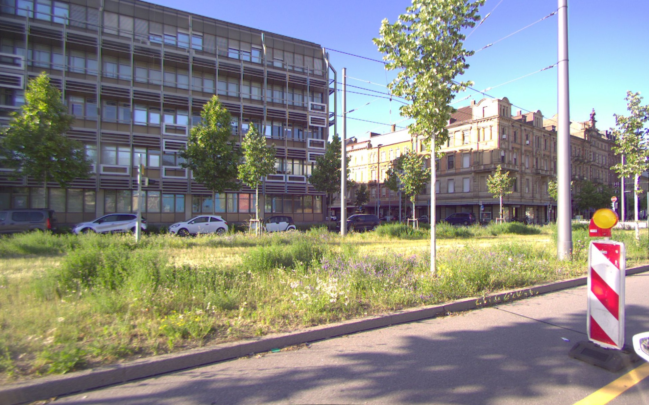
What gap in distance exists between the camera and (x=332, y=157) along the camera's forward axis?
3136 centimetres

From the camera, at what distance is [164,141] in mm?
32864

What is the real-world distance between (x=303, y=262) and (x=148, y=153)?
3070cm

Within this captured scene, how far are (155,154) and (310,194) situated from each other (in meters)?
16.8

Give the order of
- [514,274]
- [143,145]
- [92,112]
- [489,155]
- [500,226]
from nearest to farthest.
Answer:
[514,274], [500,226], [143,145], [92,112], [489,155]

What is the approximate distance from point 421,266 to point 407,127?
3.18 m

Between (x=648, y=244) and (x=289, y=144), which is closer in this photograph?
(x=648, y=244)

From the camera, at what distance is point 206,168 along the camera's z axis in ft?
82.8

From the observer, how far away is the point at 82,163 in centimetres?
2272

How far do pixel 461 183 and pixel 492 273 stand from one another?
175 feet

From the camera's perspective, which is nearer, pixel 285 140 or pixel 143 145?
pixel 143 145

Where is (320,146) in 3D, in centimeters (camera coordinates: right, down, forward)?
(-75, -663, 3903)

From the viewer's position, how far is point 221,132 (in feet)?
85.6

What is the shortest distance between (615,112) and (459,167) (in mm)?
44349

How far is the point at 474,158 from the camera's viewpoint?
5428 cm

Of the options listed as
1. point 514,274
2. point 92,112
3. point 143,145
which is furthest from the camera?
point 92,112

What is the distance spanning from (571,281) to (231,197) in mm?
32942

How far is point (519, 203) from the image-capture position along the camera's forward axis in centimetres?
5560

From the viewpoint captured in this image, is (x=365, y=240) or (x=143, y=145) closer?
(x=365, y=240)

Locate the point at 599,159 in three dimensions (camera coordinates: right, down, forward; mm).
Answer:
(64291, -10282, 78442)

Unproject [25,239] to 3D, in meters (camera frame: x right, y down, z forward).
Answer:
(-9.95, 1.10, 10.98)

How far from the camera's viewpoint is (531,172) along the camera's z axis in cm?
5798

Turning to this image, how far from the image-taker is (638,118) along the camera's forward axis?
13046mm
